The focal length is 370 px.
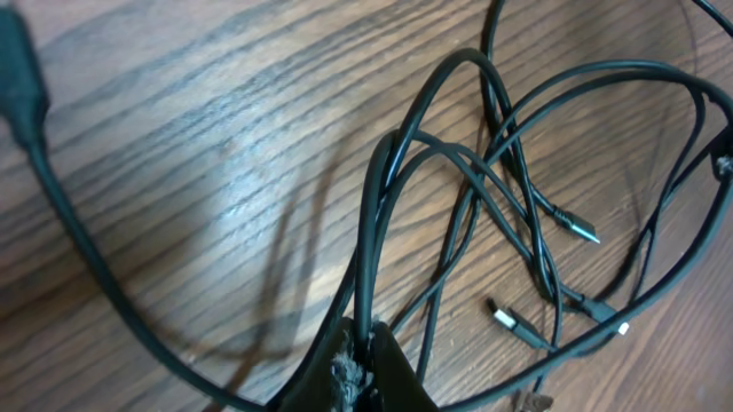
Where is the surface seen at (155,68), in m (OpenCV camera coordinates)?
(-0.071, -0.046, 0.123)

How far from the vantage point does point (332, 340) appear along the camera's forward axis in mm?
78

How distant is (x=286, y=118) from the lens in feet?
0.472

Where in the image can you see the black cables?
(369, 230)

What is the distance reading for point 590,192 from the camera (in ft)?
0.764

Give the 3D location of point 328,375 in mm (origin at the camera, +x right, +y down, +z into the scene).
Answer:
(-7, 29, 64)

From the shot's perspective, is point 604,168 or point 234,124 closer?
point 234,124

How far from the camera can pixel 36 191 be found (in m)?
0.109

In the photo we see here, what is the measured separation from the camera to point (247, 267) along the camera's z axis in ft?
0.451

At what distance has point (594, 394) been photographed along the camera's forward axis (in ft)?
0.775

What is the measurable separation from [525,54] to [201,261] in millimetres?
194

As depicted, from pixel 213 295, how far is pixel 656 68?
0.316 metres

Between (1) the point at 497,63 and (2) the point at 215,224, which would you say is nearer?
(2) the point at 215,224

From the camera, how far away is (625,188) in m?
0.251

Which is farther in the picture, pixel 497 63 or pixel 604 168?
pixel 604 168

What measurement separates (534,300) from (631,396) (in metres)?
0.128

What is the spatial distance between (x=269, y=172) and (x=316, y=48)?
0.177ft

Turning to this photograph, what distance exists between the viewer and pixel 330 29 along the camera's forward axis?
152 mm
